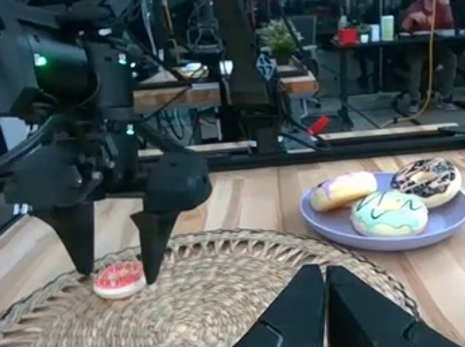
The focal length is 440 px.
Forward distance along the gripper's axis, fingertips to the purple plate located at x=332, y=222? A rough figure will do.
383 mm.
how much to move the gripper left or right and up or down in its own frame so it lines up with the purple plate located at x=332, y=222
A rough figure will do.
37 mm right and 130 mm down.
